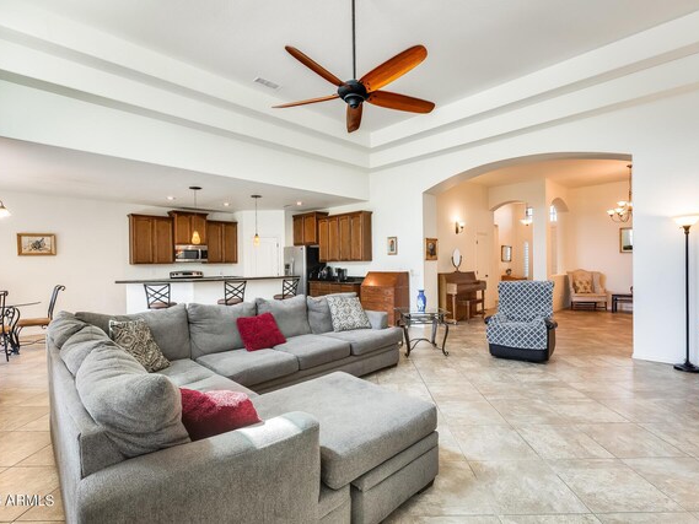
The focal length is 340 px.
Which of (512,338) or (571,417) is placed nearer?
(571,417)

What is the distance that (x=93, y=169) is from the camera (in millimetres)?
4902

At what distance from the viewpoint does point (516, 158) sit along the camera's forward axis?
5.29 meters

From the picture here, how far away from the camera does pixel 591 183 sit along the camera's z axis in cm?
873

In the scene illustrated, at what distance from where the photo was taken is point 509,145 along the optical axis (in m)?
5.30

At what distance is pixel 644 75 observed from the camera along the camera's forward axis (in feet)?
13.0

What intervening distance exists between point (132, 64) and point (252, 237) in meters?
5.55

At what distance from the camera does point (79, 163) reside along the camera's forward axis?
4.58 metres

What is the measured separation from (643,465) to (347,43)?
4.63 metres

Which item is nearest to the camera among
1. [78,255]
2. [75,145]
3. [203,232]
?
[75,145]

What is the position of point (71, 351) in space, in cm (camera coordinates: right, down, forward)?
(-149, 48, 190)

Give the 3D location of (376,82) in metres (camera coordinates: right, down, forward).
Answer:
(0.24, -1.54, 2.93)

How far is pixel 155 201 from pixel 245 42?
482cm

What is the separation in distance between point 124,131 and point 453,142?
15.7 ft

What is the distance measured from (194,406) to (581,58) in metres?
5.45

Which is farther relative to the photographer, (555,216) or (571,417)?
(555,216)

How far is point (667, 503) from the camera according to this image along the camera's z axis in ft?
5.90

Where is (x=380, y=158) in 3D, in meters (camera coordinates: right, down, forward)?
(0.64, -2.11, 6.97)

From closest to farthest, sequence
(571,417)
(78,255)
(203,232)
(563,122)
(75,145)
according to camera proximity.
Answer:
1. (571,417)
2. (75,145)
3. (563,122)
4. (78,255)
5. (203,232)

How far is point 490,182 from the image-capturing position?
27.3ft

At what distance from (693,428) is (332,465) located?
2943 mm

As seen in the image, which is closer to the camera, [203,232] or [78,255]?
[78,255]

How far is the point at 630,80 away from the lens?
4.05 metres
